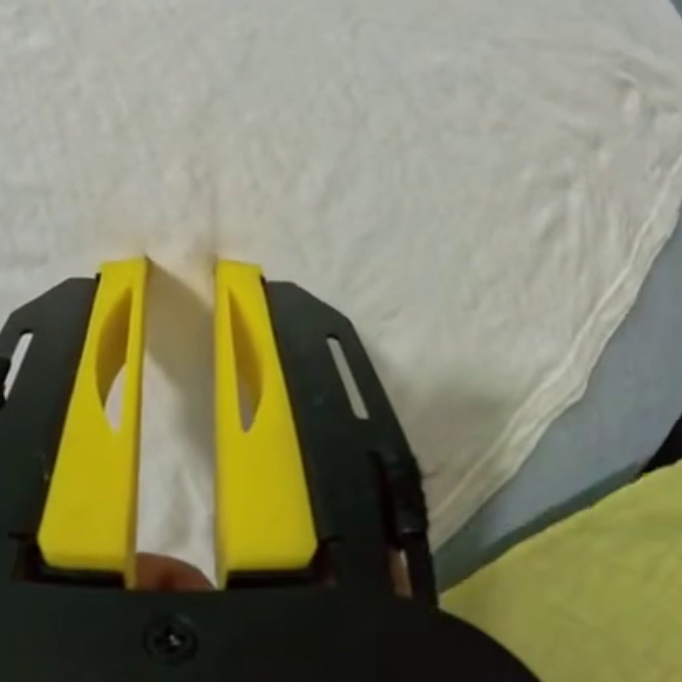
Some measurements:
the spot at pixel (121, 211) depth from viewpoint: 18.9 centimeters.
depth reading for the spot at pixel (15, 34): 14.9 centimeters.
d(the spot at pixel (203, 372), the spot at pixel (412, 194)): 14.5 centimeters.
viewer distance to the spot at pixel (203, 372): 22.0 centimeters.
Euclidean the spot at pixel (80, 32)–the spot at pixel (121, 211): 9.3 centimeters.
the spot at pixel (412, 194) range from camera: 25.0 centimeters.
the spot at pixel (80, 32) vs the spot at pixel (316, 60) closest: The spot at pixel (80, 32).
